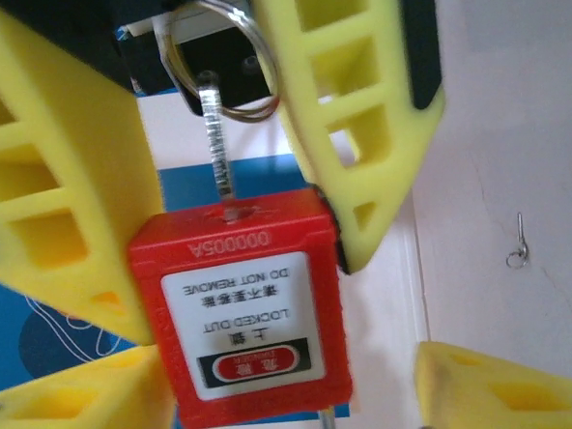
<question>Checking: how far is the red padlock seen at [241, 312] from my camera right now?
A: 5 centimeters
B: 2 centimeters
C: 3 centimeters
D: 7 centimeters</question>
<answer>D</answer>
<question>Checking: how far is the surface at [239, 227] from my camera right now?
A: 4 centimeters
B: 7 centimeters
C: 13 centimeters</question>
<answer>B</answer>
<question>Checking: how far is the small metal pin seen at [523, 248] from my camera right now?
A: 27 centimeters
B: 16 centimeters
C: 9 centimeters</question>
<answer>A</answer>
